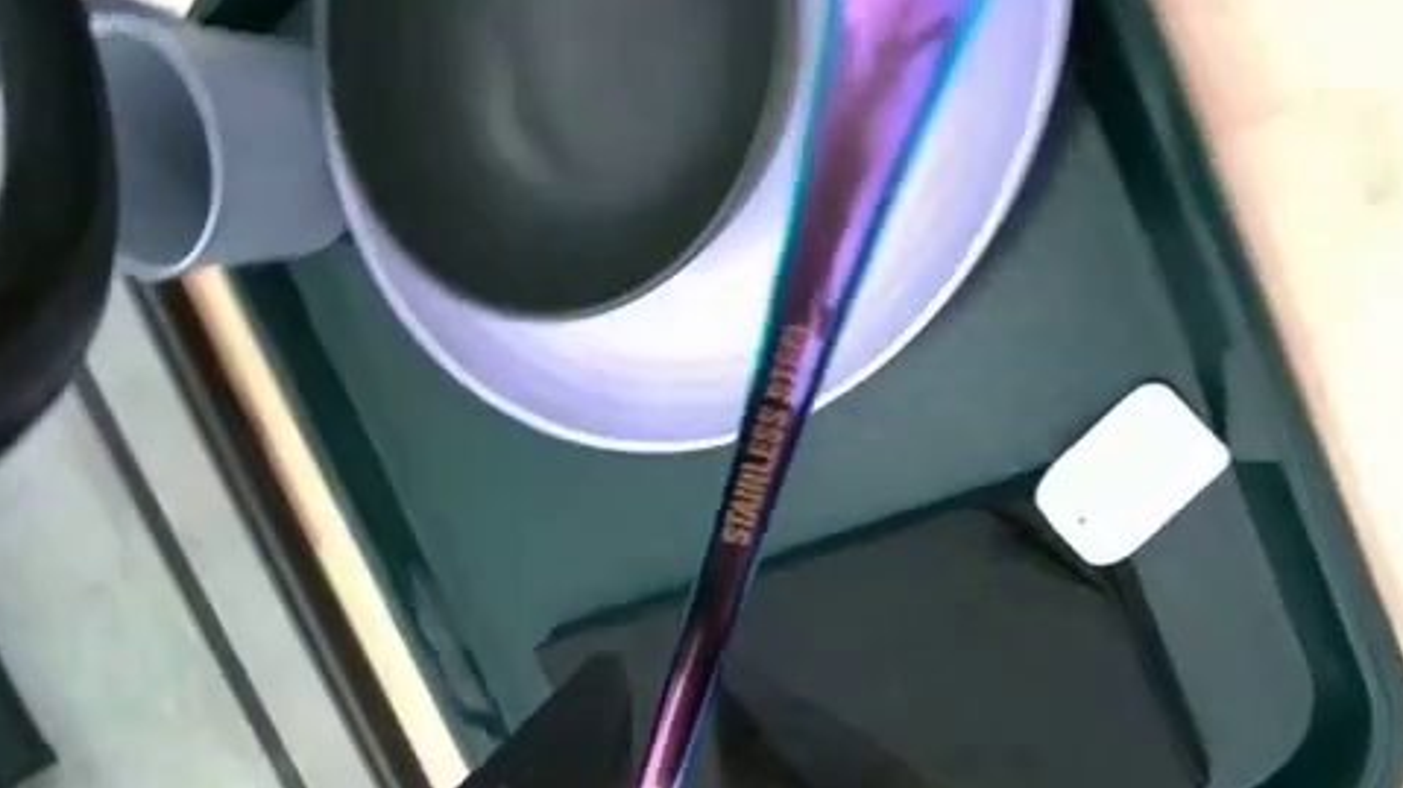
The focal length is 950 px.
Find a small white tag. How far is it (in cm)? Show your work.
Location: (1149, 458)
Edges: (1087, 431), (1169, 519)
Span in the image = √((1169 − 1087)² + (519 − 431)²) = 120 px
True span ≈ 3.6 cm
Depth = focal length × true span / span in the image = 950 × 3.6 / 120 = 28.5 cm
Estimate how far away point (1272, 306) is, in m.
0.266
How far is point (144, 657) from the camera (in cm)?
213.9
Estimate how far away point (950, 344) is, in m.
0.310
